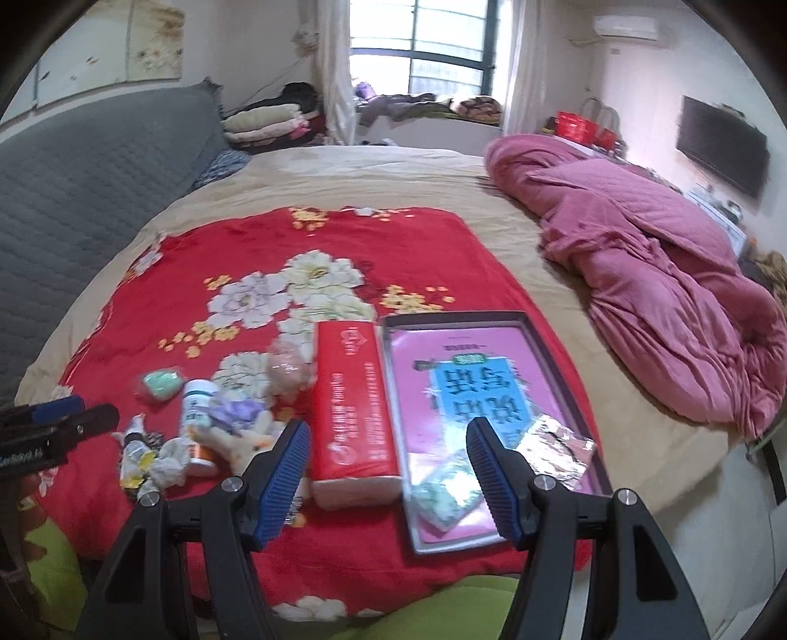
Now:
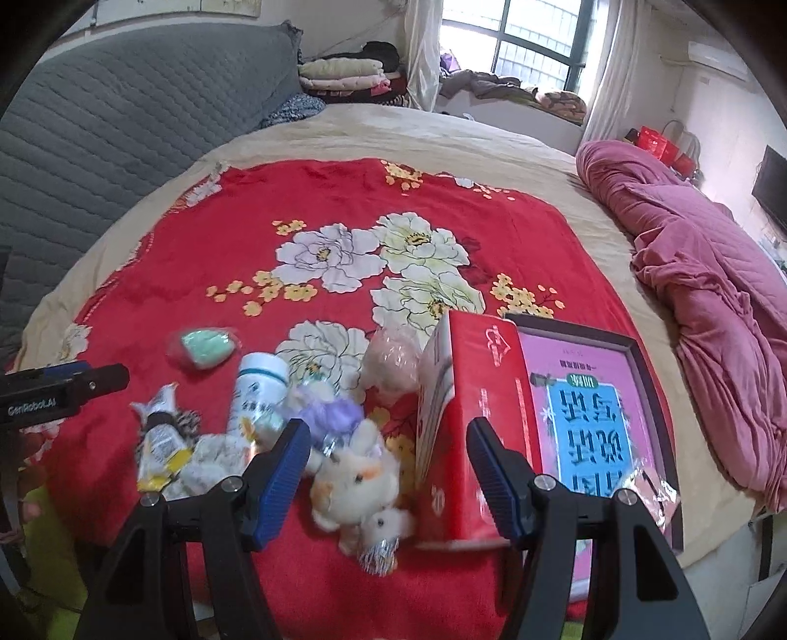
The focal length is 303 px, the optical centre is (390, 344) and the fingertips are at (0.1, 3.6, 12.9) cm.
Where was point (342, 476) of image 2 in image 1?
[245, 447]
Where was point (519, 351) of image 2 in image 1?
[372, 343]
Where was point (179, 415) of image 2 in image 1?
[148, 436]
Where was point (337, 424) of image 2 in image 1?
[242, 414]
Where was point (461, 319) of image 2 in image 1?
[325, 327]
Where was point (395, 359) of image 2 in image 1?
[284, 367]
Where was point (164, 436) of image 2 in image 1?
[135, 447]
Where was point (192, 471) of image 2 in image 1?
[155, 465]
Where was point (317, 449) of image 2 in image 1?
[230, 432]
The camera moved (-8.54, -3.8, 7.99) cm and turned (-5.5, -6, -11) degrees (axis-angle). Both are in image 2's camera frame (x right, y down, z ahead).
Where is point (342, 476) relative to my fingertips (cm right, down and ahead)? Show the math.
In image 1: (245, 447)
Lens distortion: significant, but it mostly cancels in the depth
With the camera's turn undone = (245, 447) rotated by (5.5, 6, 11) degrees = (272, 387)
Parallax in y = 387 - 476 = -89 px
Pixels from centre = 387 - 344 = 43 px
Depth = (focal length * move down - pixels from centre * move ahead) / parallax = (303 * (-3.8) - 43 * 7.99) / (-89) = (-1151.4 - 343.57) / (-89) = -1494.97 / (-89) = 16.8 cm
Right of the camera ≈ -2.9 cm
Down from the camera ≈ 7.9 cm
Offset = (right, down, depth) - fingertips = (-2.9, 7.9, 16.8) - (0.1, 3.6, 12.9) = (-3.0, 4.3, 3.9) cm
If I closed now, would that point be between the fingertips? no
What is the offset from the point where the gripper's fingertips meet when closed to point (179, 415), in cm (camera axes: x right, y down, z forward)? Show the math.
In image 1: (148, 436)
Lens distortion: significant, but it mostly cancels in the depth
With the camera's turn undone = (148, 436) rotated by (5.5, 6, 11) degrees = (190, 359)
Parallax in y = 359 - 415 = -56 px
Pixels from centre = 359 - 344 = 15 px
Depth = (focal length * move down - pixels from centre * move ahead) / parallax = (303 * (-3.8) - 15 * 7.99) / (-56) = (-1151.4 - 119.85) / (-56) = -1271.25 / (-56) = 22.7 cm
Right of the camera ≈ -19.7 cm
Down from the camera ≈ 6.7 cm
Offset = (right, down, depth) - fingertips = (-19.7, 6.7, 22.7) - (0.1, 3.6, 12.9) = (-19.8, 3.1, 9.8) cm
If I closed now, would that point be between the fingertips? no
